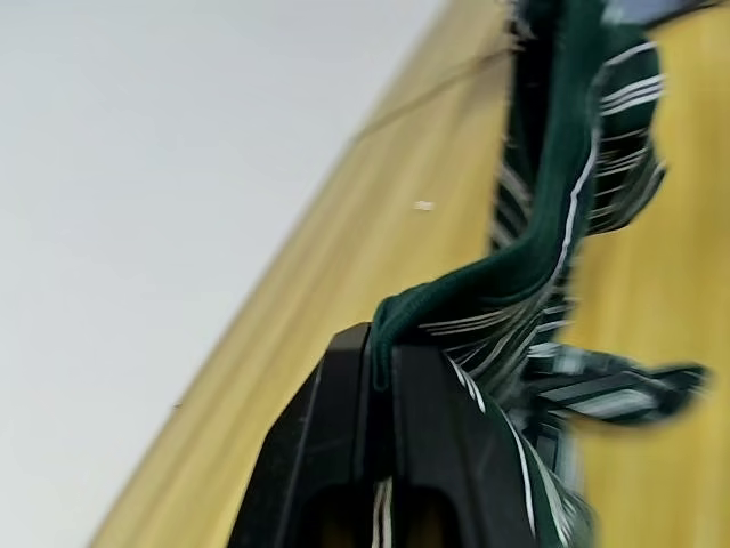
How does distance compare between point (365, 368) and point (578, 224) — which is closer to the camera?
point (365, 368)

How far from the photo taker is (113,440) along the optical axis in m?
0.617

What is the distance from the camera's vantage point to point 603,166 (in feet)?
0.461

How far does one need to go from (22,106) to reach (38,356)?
0.383 m

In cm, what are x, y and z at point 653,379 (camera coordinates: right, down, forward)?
(19.0, 5.6, 23.2)

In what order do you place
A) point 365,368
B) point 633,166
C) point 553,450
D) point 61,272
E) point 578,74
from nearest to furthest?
point 365,368 → point 578,74 → point 633,166 → point 553,450 → point 61,272

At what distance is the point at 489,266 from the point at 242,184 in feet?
2.531

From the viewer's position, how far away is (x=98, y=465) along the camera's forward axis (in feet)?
1.978

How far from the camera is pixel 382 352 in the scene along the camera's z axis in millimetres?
76

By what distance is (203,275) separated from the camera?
711 mm

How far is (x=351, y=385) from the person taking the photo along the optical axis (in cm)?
6.8

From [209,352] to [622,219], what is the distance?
0.745 meters

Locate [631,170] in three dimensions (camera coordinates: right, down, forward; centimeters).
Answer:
(10.8, -5.2, 14.2)

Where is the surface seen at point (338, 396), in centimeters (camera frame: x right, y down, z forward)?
(-0.6, 1.9, 6.5)

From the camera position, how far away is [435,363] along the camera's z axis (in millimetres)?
71

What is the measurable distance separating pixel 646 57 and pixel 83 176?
2.413 ft

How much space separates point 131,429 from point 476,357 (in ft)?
2.434

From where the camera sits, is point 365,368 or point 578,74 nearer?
point 365,368

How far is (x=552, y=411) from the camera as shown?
24.7cm

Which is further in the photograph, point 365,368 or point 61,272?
point 61,272

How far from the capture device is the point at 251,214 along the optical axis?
77.3 centimetres

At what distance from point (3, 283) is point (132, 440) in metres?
0.331

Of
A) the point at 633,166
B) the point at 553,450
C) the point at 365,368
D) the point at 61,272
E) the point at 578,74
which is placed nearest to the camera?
the point at 365,368
